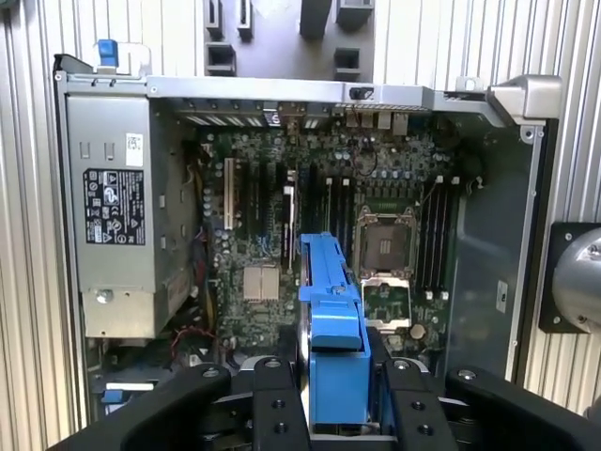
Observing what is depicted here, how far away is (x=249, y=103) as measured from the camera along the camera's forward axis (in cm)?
31.4

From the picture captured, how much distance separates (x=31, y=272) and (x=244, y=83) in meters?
0.410

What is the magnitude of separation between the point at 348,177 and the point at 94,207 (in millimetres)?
274

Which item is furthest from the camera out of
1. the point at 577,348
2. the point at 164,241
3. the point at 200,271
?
the point at 577,348

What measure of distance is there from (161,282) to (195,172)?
146 millimetres

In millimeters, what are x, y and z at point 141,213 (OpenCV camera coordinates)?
(-136, -14, 314)

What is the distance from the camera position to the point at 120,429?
0.082 m

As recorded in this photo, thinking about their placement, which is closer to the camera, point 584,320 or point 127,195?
point 127,195

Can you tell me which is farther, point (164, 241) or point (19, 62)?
point (19, 62)

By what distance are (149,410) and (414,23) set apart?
498 millimetres

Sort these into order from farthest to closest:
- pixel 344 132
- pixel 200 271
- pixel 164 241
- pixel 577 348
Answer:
pixel 577 348 > pixel 344 132 > pixel 200 271 > pixel 164 241

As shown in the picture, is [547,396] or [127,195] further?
[547,396]

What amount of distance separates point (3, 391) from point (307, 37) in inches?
24.53

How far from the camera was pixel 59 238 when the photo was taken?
483 mm

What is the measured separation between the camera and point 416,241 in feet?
1.564

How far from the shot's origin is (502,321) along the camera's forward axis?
0.368m

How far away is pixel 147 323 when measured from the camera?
0.330m

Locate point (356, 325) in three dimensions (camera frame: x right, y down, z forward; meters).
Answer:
(0.019, 0.033, 0.129)

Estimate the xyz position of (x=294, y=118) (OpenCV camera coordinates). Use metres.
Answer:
(-0.007, -0.110, 0.366)

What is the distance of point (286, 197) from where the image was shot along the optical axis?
0.394m

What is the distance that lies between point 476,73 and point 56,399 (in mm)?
713

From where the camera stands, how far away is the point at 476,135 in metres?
0.403

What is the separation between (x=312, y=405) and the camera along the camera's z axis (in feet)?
0.422
